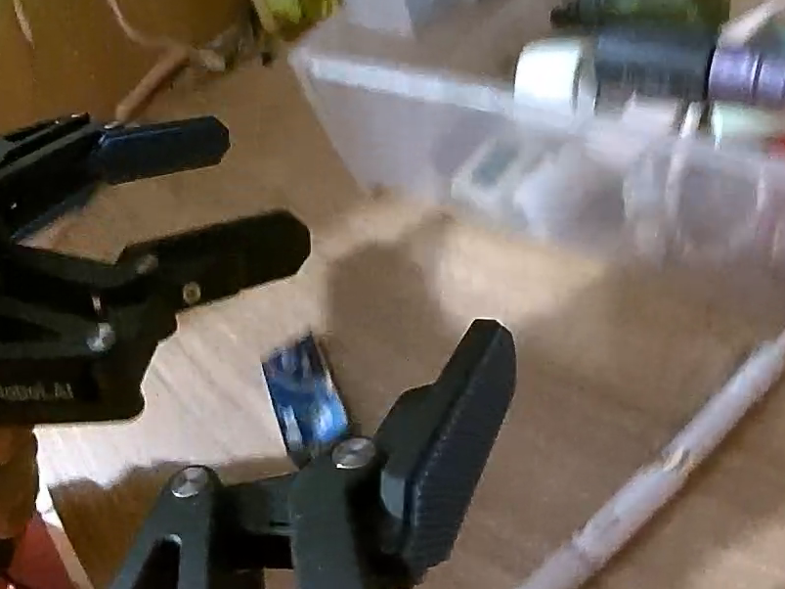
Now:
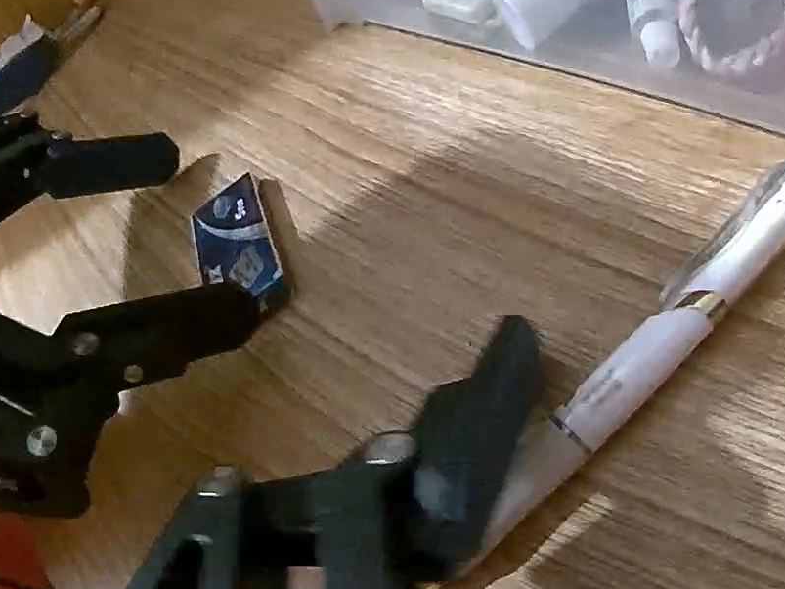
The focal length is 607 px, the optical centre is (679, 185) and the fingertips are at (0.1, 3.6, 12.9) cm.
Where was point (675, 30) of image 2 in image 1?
[662, 228]
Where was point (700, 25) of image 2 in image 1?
[681, 231]
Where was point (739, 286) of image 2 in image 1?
[711, 443]
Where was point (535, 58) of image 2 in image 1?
[548, 244]
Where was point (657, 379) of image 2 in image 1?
[645, 516]
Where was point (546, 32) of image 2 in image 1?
[556, 227]
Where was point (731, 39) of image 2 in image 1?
[709, 234]
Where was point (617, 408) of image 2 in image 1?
[616, 536]
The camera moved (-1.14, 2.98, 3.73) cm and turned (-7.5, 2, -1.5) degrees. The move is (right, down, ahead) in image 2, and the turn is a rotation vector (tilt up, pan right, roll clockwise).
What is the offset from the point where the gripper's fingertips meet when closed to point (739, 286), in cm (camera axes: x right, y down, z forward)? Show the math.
Same point in image 1: (711, 443)
Lens distortion: too large to triangulate
Estimated depth ~ 12.9 cm
Right of the camera = (x - centre x) * depth / focal length = (739 - 679) * 12.9 / 607 = 1.3 cm
Down from the camera = (y - centre y) * depth / focal length = (286 - 185) * 12.9 / 607 = 2.1 cm
From the fingertips = (right, down, depth) - fingertips = (1.3, 2.1, 12.9) - (0.1, 3.6, 12.9) = (1.2, -1.5, 0.0) cm
Is that point where the fingertips would close? maybe
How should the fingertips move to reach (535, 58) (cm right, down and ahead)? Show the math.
Same point in image 1: (548, 244)
Lens distortion: small
Corrected for the turn = (548, 244) rotated by (7.5, -2, 1.5) degrees = (526, 161)
Disparity in y = 161 - 58 = 103 px
Pixels from centre = 161 - 185 = -24 px
Depth = (focal length * move down - pixels from centre * move ahead) / disparity = (607 * 2.98 - (-24) * 3.73) / 103 = (1808.86 - (-89.52)) / 103 = 1898.38 / 103 = 18.4 cm
Right of the camera ~ -4.5 cm
Down from the camera ~ -4.0 cm
From the fingertips = (right, down, depth) - fingertips = (-4.5, -4.0, 18.4) - (0.1, 3.6, 12.9) = (-4.6, -7.6, 5.5) cm
Is that point where the fingertips would close? no
